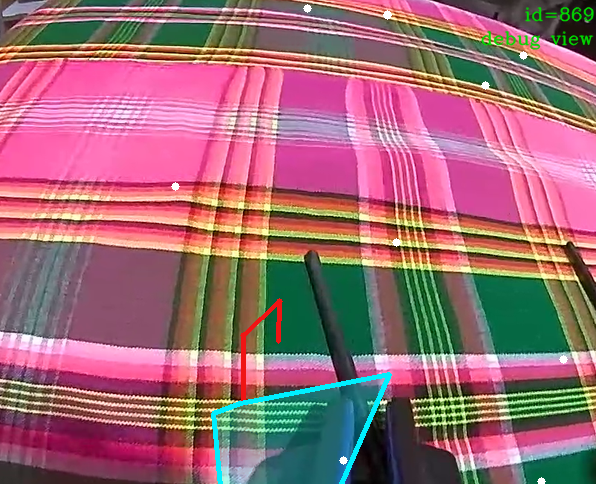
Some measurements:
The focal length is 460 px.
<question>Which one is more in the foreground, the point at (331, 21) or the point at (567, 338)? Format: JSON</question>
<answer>{"result": "point at (567, 338)"}</answer>
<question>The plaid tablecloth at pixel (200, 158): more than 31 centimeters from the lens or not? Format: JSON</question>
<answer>{"result": false}</answer>
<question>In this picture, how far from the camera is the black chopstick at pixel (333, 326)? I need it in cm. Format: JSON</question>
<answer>{"result_cm": 14}</answer>
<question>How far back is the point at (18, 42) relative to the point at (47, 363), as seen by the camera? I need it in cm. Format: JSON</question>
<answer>{"result_cm": 13}</answer>
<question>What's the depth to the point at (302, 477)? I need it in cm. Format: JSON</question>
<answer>{"result_cm": 9}</answer>
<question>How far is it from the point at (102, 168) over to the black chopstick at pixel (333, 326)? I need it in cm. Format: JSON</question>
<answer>{"result_cm": 11}</answer>
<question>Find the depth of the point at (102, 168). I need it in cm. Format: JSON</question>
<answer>{"result_cm": 17}</answer>
